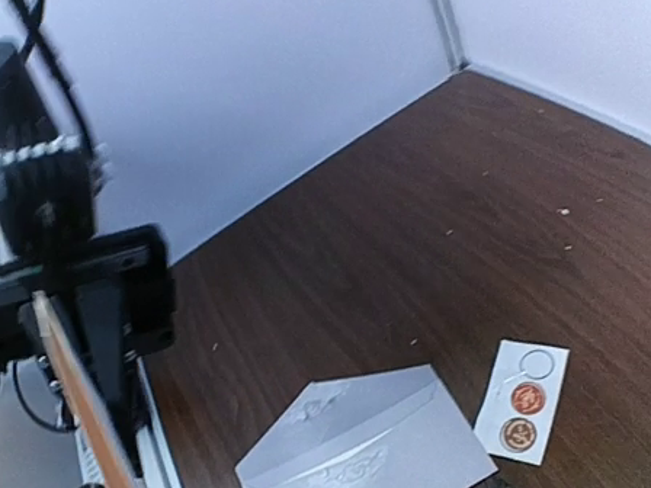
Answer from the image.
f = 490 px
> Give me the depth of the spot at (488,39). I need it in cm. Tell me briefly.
Roughly 77.0 cm from the viewpoint.
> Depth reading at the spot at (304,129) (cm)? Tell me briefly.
Approximately 79.2 cm.
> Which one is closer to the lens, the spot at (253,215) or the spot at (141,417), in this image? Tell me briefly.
The nearer one is the spot at (141,417).
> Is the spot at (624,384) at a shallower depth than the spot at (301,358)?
yep
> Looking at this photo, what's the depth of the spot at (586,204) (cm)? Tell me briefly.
Approximately 52.9 cm.
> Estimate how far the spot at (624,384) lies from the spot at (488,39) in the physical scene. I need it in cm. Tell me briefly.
Around 61.4 cm.
